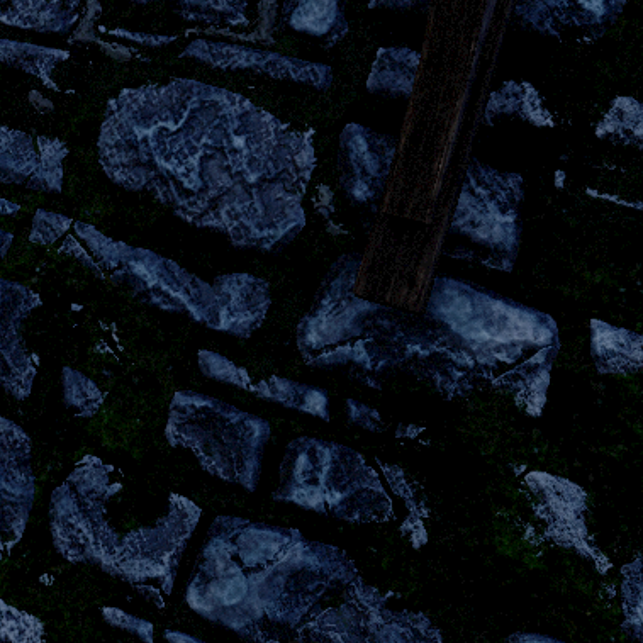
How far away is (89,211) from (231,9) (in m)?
0.88

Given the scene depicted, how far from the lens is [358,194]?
172 cm

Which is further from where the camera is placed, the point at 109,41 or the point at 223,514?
the point at 109,41

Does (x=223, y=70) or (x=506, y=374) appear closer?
(x=506, y=374)

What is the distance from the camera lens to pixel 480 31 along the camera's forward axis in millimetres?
1295

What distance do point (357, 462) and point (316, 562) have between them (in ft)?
1.09

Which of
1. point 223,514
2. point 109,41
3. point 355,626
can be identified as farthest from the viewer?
point 109,41

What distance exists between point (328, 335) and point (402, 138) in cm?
66

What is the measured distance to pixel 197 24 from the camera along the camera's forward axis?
1.90 meters

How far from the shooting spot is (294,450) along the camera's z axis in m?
1.77

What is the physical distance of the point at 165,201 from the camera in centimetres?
193

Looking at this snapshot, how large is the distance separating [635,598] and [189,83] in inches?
83.3

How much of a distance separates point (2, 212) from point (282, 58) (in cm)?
120

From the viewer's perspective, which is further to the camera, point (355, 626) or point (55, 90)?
point (55, 90)

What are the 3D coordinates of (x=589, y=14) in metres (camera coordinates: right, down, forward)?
(0.81, -0.93, 1.50)

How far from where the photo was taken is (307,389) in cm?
176

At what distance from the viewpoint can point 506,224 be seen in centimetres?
157

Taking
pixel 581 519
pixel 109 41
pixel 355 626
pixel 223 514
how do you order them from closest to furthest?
pixel 581 519
pixel 355 626
pixel 223 514
pixel 109 41

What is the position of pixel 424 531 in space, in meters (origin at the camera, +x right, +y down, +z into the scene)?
(0.32, 0.62, 1.64)

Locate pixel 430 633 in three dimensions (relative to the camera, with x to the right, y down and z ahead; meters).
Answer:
(0.33, 0.91, 1.64)

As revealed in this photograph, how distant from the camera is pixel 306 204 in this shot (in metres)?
1.77

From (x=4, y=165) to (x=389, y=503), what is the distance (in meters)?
1.86

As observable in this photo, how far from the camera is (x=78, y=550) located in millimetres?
2003
